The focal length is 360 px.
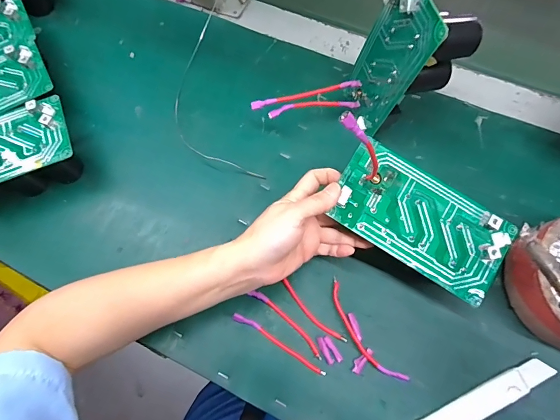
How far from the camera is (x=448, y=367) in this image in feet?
1.096

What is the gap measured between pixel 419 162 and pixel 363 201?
133mm

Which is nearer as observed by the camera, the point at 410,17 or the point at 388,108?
the point at 410,17

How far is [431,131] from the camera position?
1.371ft

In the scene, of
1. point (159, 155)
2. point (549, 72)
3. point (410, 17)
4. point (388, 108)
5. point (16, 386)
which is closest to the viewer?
point (16, 386)

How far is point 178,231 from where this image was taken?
1.246 feet

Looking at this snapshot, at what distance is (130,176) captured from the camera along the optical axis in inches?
15.67

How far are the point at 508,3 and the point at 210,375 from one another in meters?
0.679

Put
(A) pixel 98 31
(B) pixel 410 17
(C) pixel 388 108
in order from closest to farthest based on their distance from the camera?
1. (B) pixel 410 17
2. (C) pixel 388 108
3. (A) pixel 98 31

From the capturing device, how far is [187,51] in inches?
18.02

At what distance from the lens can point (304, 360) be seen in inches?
13.16

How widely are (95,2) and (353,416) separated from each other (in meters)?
0.596

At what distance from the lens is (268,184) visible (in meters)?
0.399

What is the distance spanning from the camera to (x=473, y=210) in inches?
12.60

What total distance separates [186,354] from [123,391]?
770mm

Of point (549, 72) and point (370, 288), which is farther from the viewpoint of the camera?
point (549, 72)

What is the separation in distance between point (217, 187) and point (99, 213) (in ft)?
0.437

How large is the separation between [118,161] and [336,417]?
347 mm

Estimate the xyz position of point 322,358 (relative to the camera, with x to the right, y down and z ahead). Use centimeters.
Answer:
(3.9, 13.7, 33.5)

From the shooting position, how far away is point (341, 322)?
349mm

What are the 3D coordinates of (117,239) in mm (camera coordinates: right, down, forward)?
(-174, 31, 375)

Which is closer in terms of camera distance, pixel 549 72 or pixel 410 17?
pixel 410 17

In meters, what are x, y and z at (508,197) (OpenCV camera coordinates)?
(0.242, -0.014, 0.392)
